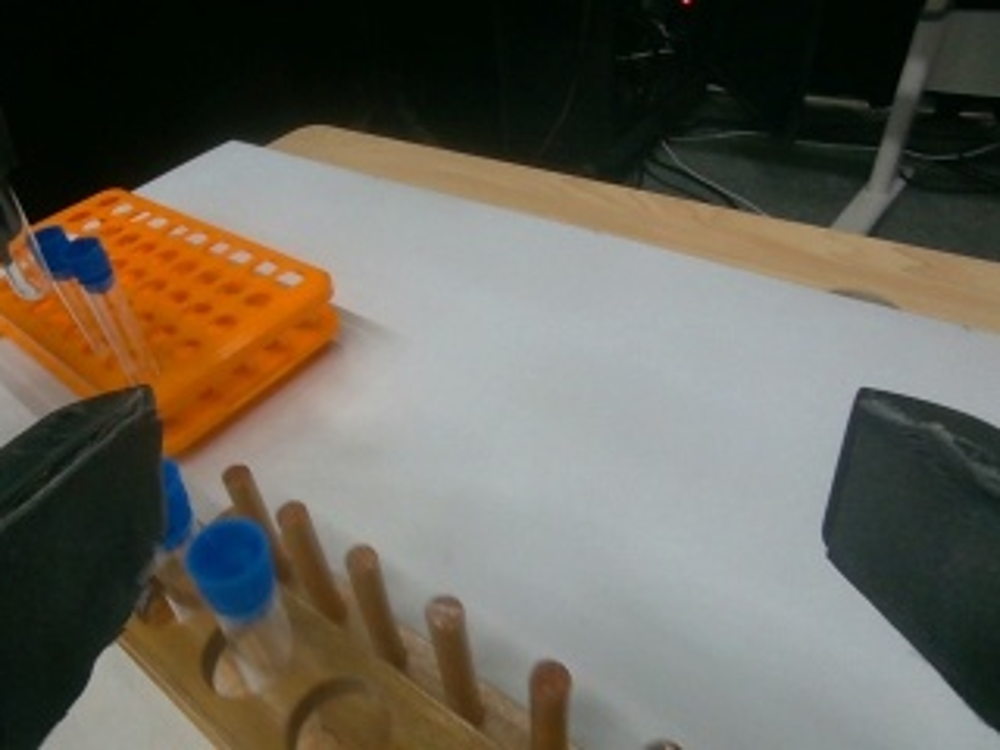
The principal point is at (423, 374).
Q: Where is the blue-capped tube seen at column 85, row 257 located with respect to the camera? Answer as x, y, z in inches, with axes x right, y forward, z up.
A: [-5.2, 10.4, 1.8]
